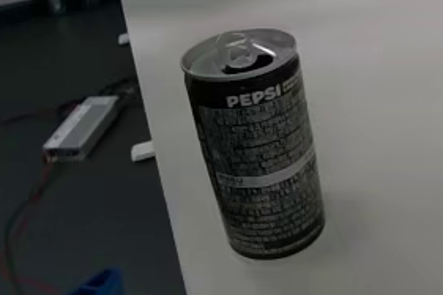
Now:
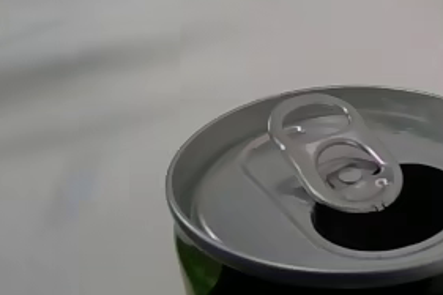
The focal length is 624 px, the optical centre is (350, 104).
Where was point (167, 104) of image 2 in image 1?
[333, 15]
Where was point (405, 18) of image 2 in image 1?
out of view
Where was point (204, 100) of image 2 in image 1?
[360, 13]
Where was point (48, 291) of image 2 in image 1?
hidden
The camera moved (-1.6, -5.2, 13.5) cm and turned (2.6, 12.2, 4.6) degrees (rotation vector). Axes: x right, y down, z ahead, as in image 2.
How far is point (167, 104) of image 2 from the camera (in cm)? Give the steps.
Match in image 1: (333, 15)
Lens distortion: small
Without the rotation = (333, 15) rotated by (-2.6, -12.2, -4.6) degrees = (192, 49)
Shift in y = 49 - 104 = -55 px
Pixels from centre = 49 - 104 = -55 px
Depth = (focal length * move down - pixels from centre * move ahead) / shift = (624 * (-5.2) - (-55) * 13.5) / (-55) = (-3244.8 - (-742.5)) / (-55) = -2502.3 / (-55) = 45.5 cm
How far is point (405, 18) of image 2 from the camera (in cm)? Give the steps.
Match in image 1: out of view, so can't triangulate
Depth: about 58.1 cm
